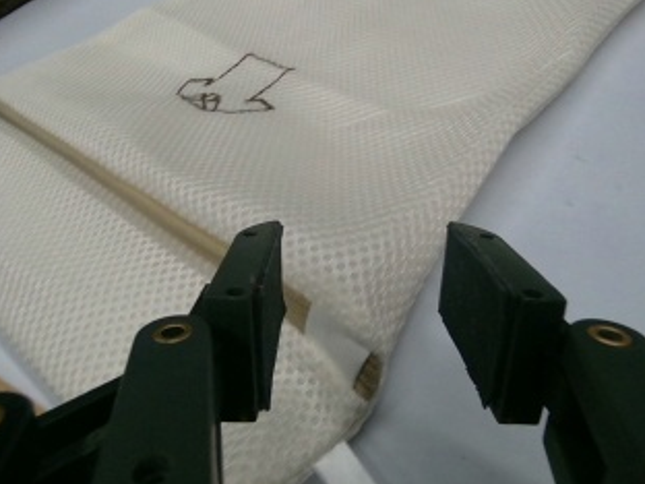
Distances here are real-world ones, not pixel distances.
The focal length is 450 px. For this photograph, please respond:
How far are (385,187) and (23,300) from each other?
157mm

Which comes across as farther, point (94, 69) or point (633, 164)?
point (94, 69)

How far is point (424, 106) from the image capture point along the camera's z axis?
0.216 meters

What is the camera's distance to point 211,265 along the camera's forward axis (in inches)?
6.77

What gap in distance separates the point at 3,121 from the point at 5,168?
0.049 metres

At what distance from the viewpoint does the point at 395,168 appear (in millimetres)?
191

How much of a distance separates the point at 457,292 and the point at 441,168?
0.101 metres

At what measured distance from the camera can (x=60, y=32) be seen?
0.347 m

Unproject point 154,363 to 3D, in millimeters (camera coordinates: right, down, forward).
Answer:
(-23, 17, 63)

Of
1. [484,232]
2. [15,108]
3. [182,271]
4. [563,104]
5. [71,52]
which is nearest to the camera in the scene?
[484,232]

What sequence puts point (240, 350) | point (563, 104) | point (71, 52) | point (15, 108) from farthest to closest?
point (71, 52) → point (15, 108) → point (563, 104) → point (240, 350)

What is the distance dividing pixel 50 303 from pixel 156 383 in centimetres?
15.1

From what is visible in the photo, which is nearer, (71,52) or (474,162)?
(474,162)

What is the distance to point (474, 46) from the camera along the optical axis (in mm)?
238

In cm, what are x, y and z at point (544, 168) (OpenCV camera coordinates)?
(9.3, -3.1, 18.6)

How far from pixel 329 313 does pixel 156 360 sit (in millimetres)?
79

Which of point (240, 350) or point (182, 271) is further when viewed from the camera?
point (182, 271)

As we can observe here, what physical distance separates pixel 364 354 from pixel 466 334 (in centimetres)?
5.6

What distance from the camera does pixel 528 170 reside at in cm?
18.7

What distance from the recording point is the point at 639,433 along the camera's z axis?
0.049 metres

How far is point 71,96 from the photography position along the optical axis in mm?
263

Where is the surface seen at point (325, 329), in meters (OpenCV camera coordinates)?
(0.001, 0.027, 0.139)

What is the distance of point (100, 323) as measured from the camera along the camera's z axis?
0.559ft
